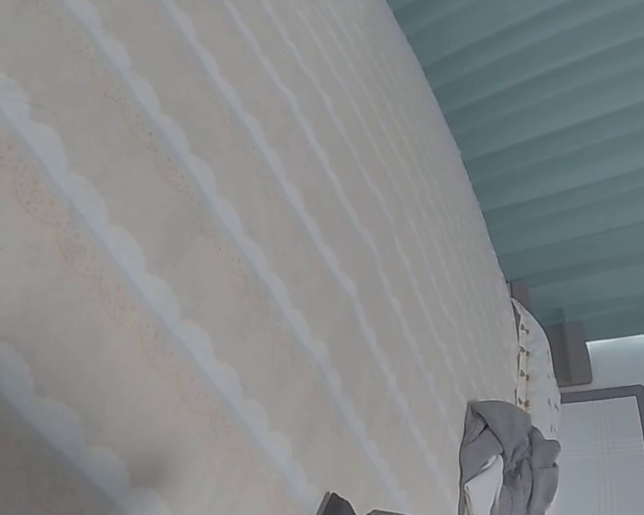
The depth of the surface at (472,339) is 0.762 m.
From the lens, the surface at (473,177) is about 1.611 m away.
The distance between the lens and the surface at (429,170) is 0.771 m.
The straight-line distance between the surface at (473,177) and the surface at (429,170) is 0.934 m.
The straight-line distance between the surface at (480,174) and the surface at (429,37) is 0.514 m.
Seen from the camera, the surface at (275,425) lies at a depth of 0.229 m.
From the lens, the surface at (67,316) is about 0.136 m away.
The camera is separated from the surface at (480,174) by 1.598 m.
